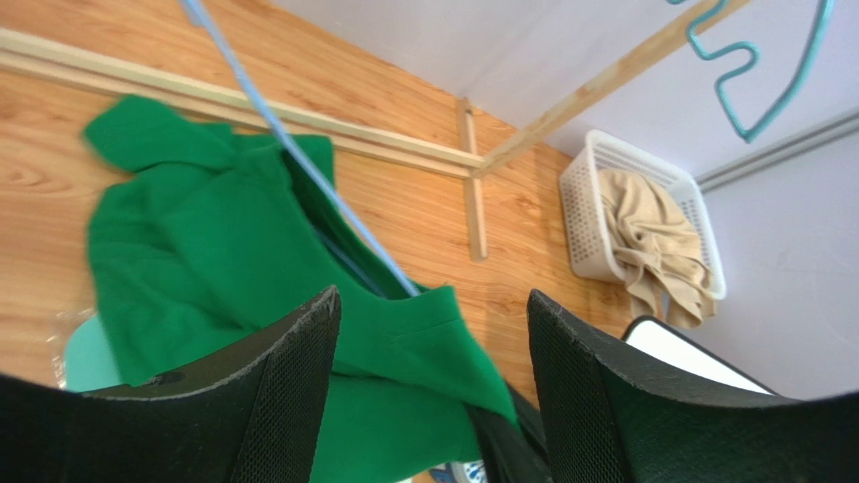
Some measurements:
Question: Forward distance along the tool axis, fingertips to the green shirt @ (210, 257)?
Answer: 5.7 in.

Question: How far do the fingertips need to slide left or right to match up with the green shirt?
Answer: Left: 7.5 in.

